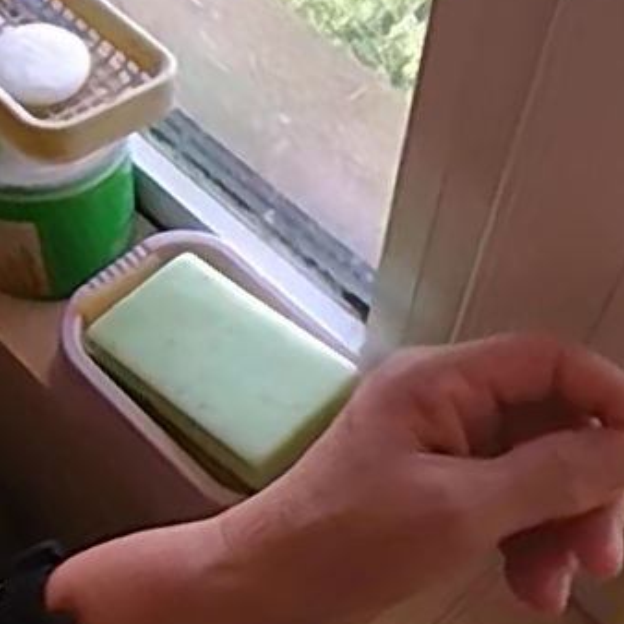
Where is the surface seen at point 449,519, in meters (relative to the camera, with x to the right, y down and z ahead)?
(0.038, 0.058, 0.334)

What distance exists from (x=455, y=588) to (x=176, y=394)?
0.153 metres

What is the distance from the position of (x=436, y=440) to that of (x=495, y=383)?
0.081 ft

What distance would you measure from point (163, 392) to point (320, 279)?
0.111 m

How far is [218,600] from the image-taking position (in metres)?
0.351

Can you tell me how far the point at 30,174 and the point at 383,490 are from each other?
26.1 cm

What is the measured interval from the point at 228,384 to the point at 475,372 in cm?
18.7

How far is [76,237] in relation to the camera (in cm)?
58.2

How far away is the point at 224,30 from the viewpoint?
51.9 cm

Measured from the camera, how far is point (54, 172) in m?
0.524

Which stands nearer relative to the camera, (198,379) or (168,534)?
(168,534)

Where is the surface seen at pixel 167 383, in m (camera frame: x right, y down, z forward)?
(-0.063, 0.031, 0.516)

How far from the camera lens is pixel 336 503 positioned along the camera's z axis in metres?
0.345

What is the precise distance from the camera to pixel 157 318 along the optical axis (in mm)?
537

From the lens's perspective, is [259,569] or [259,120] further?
[259,120]

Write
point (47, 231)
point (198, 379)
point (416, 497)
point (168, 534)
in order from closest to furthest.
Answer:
point (416, 497) → point (168, 534) → point (198, 379) → point (47, 231)

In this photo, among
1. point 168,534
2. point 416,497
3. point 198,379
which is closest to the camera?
point 416,497

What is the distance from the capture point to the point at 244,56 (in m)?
0.521

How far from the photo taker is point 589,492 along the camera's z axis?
0.342m

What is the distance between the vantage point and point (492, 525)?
33.8 centimetres

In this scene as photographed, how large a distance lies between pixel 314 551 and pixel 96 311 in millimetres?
234

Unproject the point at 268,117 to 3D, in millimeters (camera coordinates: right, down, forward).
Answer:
(-20, -88, 541)

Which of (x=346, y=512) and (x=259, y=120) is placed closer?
(x=346, y=512)
